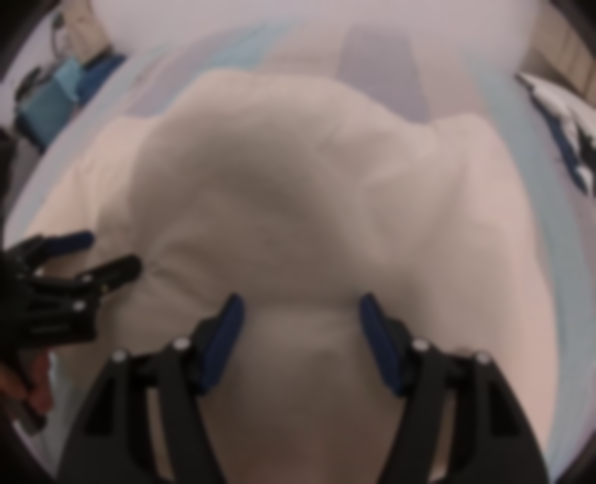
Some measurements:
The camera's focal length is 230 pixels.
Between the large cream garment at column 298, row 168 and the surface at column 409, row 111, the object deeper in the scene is the surface at column 409, row 111.
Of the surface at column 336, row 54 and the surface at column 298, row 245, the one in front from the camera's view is the surface at column 298, row 245.
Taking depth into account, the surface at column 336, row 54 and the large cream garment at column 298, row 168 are 33.8 cm apart.
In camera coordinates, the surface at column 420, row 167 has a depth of 15.8 cm.
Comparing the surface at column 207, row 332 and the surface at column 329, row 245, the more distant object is the surface at column 329, row 245.
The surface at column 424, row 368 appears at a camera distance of 6.4 cm.
